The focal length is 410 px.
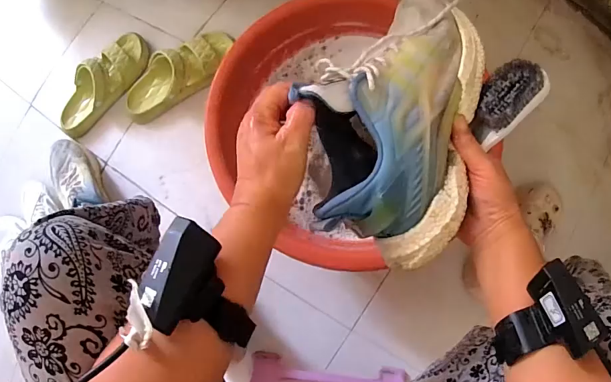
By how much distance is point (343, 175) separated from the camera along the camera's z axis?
0.384m

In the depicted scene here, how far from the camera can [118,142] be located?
804 mm

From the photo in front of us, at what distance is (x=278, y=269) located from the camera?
0.716 m

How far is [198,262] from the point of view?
254mm

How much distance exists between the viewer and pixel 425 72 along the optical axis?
13.51 inches

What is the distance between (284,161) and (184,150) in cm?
53.8

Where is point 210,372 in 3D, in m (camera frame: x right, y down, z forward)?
(-0.072, 0.130, 0.276)

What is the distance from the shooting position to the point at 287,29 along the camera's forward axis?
2.085 ft

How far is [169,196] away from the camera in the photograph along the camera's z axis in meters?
0.782

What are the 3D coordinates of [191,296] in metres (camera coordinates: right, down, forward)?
(-0.074, 0.065, 0.251)

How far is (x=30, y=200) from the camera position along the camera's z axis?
733mm

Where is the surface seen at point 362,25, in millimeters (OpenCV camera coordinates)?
(95, -301, 699)

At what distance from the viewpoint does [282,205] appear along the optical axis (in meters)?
0.314

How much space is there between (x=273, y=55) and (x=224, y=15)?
243 millimetres

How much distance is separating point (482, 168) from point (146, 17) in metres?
0.785

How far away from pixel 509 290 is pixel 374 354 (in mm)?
488
